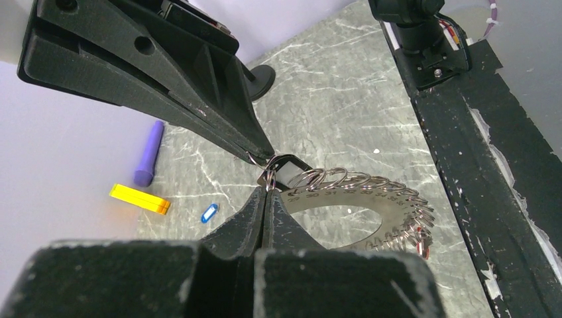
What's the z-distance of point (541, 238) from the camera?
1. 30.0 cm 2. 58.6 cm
1
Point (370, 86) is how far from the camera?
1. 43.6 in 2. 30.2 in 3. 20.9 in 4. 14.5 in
3
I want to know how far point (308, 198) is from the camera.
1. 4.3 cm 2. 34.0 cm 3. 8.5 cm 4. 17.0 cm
4
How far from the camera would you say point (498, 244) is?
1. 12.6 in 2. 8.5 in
1
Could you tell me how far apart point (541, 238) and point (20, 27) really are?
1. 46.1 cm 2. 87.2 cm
1
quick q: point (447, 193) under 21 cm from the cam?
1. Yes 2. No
2
